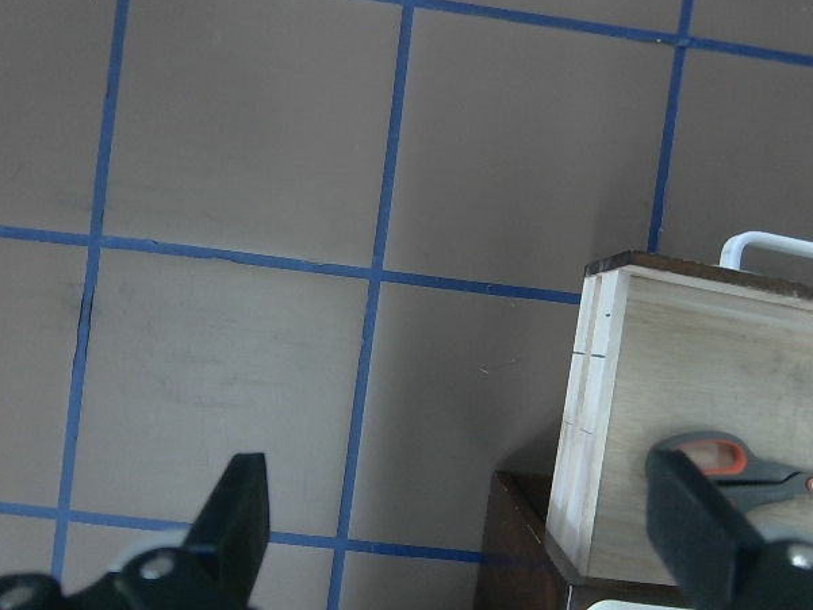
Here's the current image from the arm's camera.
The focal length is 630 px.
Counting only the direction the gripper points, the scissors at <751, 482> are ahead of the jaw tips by 10.3 inches.
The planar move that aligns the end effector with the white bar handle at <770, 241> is 9.4 inches right and 2.4 inches up.
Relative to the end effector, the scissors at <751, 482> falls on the right.
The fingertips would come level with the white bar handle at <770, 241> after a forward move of 11.0 inches.
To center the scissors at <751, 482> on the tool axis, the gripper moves 8.9 inches right and 4.2 inches down.
